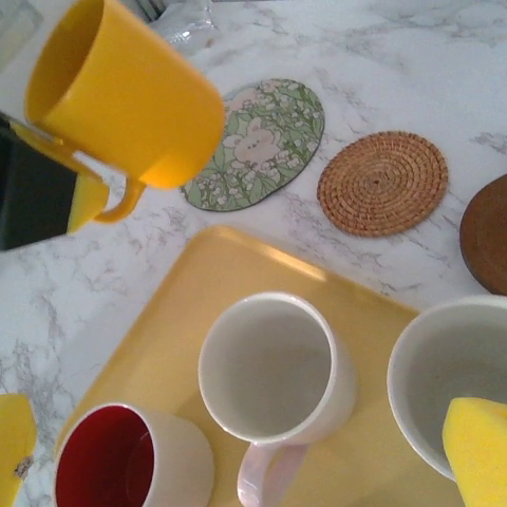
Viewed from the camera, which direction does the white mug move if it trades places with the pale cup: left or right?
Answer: right
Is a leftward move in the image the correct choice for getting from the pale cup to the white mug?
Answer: yes
